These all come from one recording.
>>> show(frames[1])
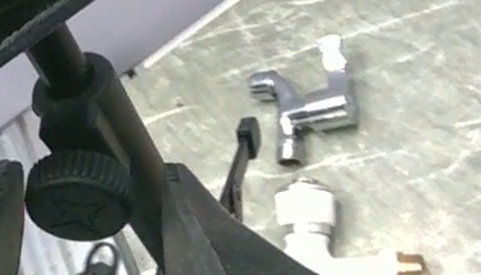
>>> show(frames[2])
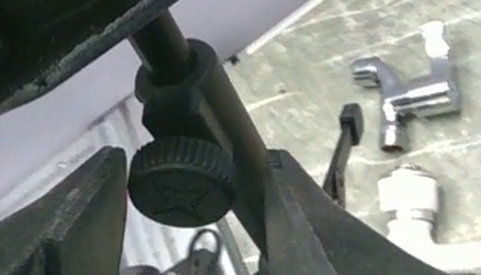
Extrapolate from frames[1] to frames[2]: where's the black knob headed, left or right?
right

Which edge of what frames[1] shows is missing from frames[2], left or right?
right

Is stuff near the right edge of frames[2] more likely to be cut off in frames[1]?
no

